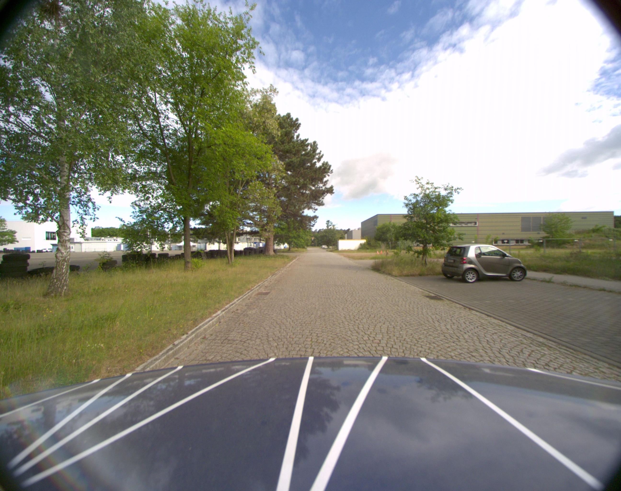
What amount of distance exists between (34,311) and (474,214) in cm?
7977

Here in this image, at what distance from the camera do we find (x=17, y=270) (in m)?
7.78

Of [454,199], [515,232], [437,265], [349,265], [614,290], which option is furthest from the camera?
[515,232]

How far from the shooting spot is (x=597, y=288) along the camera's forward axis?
7.58 meters

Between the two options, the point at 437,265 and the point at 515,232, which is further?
the point at 515,232

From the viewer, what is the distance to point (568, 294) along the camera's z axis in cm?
705

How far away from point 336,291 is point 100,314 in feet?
20.8

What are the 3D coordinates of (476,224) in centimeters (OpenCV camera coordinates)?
(4770, -671, 6301)

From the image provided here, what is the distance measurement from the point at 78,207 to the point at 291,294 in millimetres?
7976

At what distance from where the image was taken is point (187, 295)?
6.06m

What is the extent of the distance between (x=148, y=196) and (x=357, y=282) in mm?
9954

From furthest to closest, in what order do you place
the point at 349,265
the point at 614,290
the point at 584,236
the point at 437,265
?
the point at 584,236 → the point at 349,265 → the point at 437,265 → the point at 614,290

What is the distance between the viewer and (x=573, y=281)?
28.6 ft

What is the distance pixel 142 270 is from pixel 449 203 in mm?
16858

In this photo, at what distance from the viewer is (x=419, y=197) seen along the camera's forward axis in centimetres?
1305

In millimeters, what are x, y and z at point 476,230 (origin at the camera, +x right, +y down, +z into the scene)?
(47922, -5035, 63309)

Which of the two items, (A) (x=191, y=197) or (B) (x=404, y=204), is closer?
(A) (x=191, y=197)

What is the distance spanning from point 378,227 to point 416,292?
48239mm

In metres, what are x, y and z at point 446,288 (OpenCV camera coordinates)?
(5.29, 1.60, 8.55)

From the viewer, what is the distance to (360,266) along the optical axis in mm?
17663

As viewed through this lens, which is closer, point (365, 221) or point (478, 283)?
point (478, 283)

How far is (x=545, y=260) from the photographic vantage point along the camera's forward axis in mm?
13069

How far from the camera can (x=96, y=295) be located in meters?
6.01
